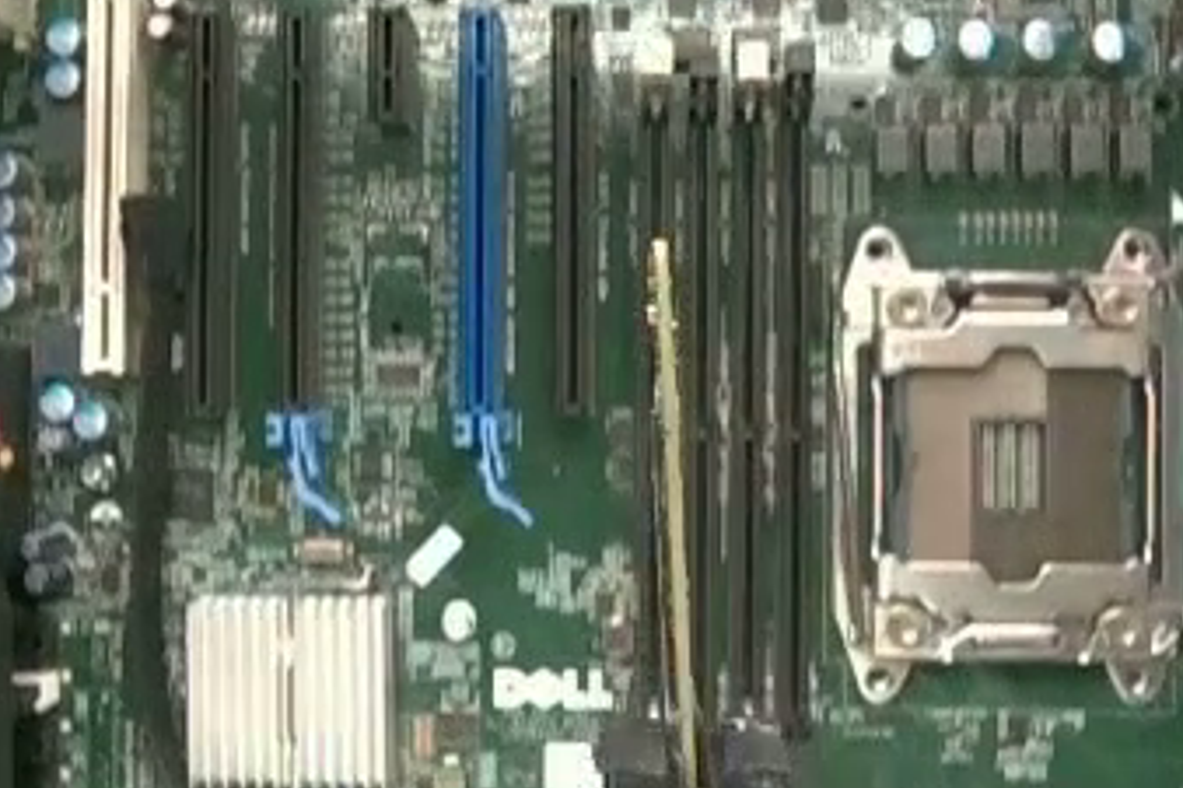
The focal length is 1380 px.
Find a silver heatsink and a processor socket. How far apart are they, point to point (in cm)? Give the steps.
Silver heatsink: pixel (285, 670), depth ≈ 30.4 cm
Processor socket: pixel (1002, 394), depth ≈ 30.2 cm
Gap in the image plane ≈ 16.9 cm
Depth gap = 30.4 − 30.2 = 0.2 cm
Distance = √(gap in the image plane² + depth gap²) = √(16.9² + 0.2²) = 16.9 cm
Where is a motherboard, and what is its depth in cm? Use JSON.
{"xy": [1009, 110], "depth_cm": 30.5}
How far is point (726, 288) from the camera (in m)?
0.31
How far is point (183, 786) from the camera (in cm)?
30.7
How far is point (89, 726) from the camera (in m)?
0.31
